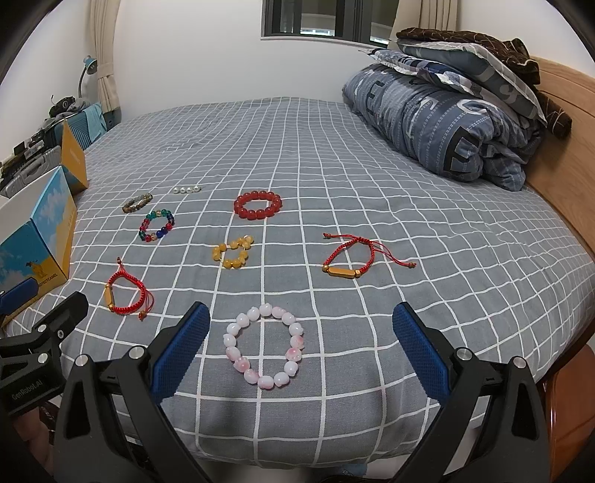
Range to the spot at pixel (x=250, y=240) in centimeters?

28.0

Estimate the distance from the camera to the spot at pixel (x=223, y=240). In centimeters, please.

28.2

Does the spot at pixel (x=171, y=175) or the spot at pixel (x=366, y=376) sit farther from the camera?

spot at pixel (x=171, y=175)

